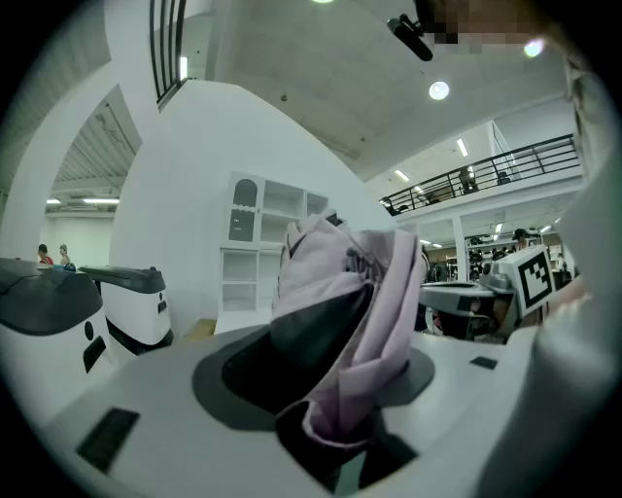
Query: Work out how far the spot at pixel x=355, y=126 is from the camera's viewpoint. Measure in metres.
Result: about 3.60 m
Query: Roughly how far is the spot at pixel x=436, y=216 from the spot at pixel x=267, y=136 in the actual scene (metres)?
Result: about 4.25 m
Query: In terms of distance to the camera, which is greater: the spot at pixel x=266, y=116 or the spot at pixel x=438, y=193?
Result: the spot at pixel x=438, y=193
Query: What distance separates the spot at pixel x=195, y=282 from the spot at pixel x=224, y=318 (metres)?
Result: about 0.44 m
